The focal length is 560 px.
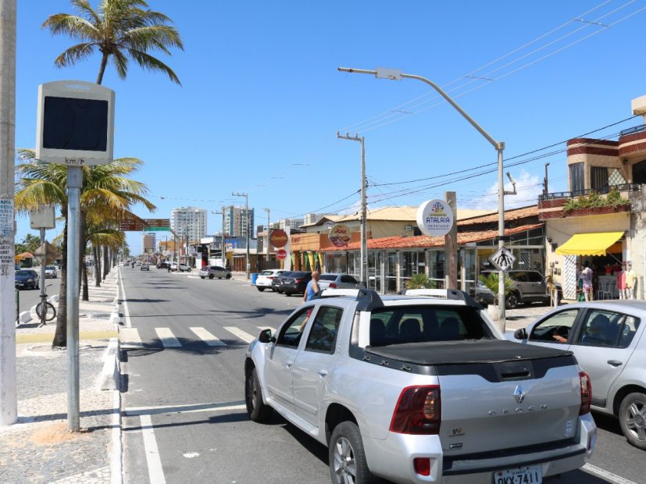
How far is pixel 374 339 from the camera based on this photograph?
4.52m

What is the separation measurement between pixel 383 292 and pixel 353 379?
93.3ft

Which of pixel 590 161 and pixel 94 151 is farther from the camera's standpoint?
pixel 590 161

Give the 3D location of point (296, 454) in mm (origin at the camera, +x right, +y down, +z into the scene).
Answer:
(-260, 2087, 5466)

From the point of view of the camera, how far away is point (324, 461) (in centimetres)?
527

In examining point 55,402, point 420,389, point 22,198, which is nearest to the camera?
point 420,389

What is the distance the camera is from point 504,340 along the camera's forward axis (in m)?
4.80

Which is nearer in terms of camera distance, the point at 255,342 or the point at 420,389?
the point at 420,389

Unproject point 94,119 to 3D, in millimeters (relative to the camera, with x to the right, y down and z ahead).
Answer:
(-2574, -1375, 6283)

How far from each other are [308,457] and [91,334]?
10.8 meters

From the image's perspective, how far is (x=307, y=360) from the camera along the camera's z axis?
5039 mm

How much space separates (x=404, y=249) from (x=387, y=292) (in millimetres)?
2974

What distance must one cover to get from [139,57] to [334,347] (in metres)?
11.1

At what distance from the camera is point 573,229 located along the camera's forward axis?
2510cm

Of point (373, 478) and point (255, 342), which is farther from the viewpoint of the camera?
point (255, 342)

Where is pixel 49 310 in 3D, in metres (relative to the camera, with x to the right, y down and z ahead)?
(-9.76, 2.44, 19.94)

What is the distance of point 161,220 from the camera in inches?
3141

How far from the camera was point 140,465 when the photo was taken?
17.1 ft

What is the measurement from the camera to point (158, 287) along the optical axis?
138 feet

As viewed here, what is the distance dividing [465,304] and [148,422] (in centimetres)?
409

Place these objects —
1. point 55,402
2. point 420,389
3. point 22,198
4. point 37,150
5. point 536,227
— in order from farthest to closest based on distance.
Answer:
point 536,227, point 22,198, point 55,402, point 37,150, point 420,389

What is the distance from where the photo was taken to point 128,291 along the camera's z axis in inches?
1433

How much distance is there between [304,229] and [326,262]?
16.0 meters
